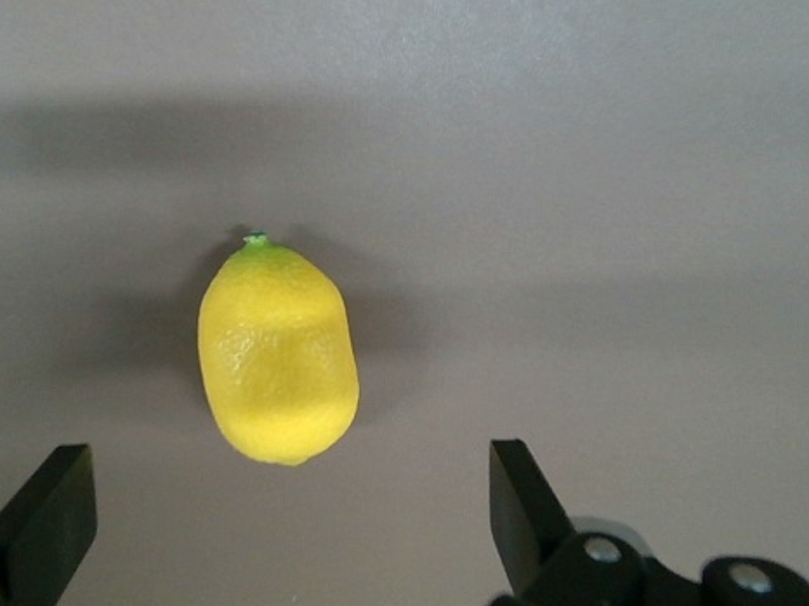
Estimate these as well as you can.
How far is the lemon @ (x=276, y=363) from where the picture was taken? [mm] 243
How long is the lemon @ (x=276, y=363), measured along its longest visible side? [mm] 91
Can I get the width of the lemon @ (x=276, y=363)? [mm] 57
